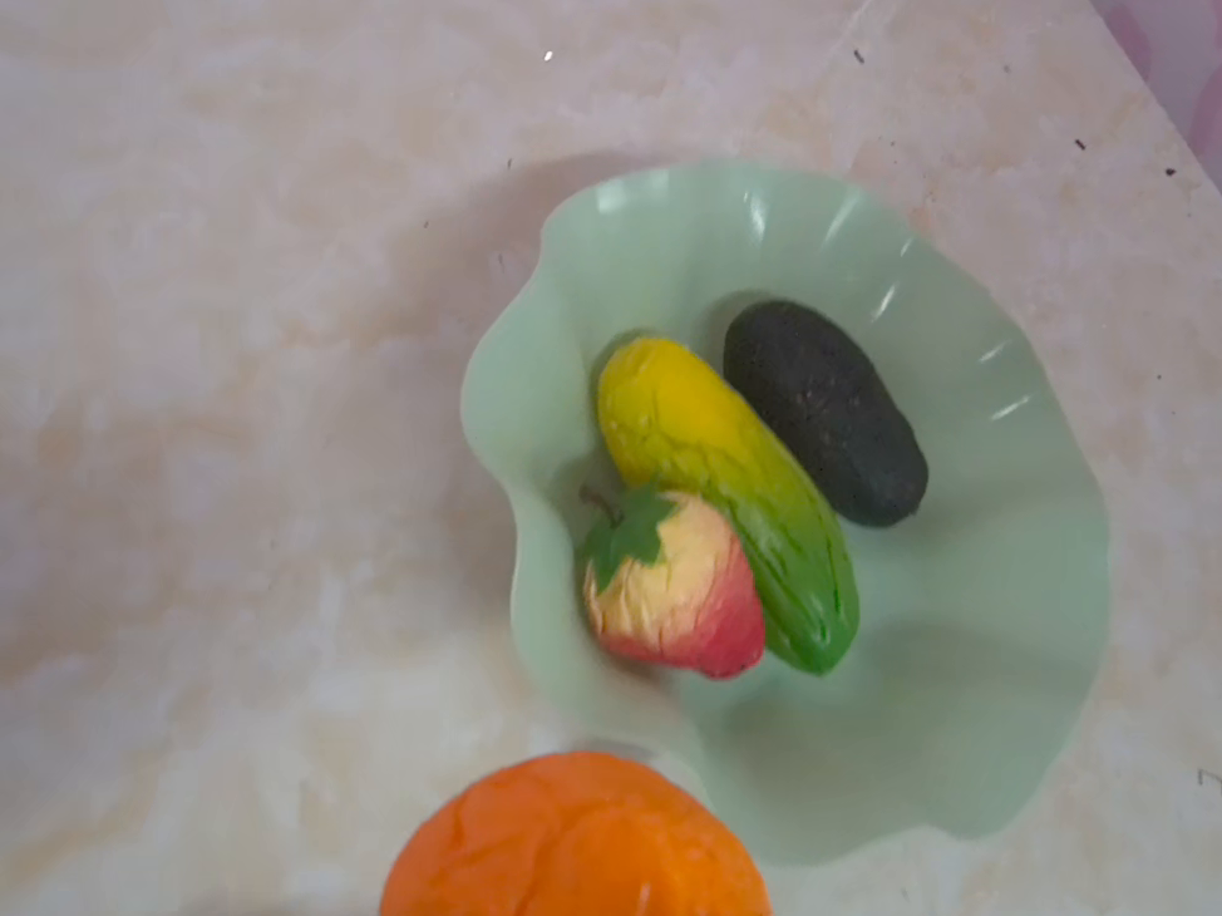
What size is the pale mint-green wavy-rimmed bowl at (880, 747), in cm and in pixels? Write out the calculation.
Physical size ≈ 21.4 cm
Edges: (712, 163), (871, 838)
Apparent size = √((871 - 712)² + (838 - 163)²) = 693 px
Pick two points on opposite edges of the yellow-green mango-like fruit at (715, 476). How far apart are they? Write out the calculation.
Physical size ≈ 12.1 cm
Edges: (612, 356), (853, 637)
Apparent size = √((853 - 612)² + (637 - 356)²) = 370 px
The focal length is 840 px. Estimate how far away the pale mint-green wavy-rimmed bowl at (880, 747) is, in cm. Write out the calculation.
Depth = focal length × physical size / apparent size = 840 × 21.4 / 693 = 25.9 cm
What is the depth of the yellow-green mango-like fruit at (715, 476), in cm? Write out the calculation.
Depth = focal length × physical size / apparent size = 840 × 12.1 / 370 = 27.5 cm
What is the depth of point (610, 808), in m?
0.09
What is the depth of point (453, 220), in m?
0.34
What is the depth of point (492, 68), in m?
0.37
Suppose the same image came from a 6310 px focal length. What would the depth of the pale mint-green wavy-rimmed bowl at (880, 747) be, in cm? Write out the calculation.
Depth = focal length × physical size / apparent size = 6310 × 21.4 / 693 = 194.9 cm
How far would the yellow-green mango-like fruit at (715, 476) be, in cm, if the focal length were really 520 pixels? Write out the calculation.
Depth = focal length × physical size / apparent size = 520 × 12.1 / 370 = 17.0 cm
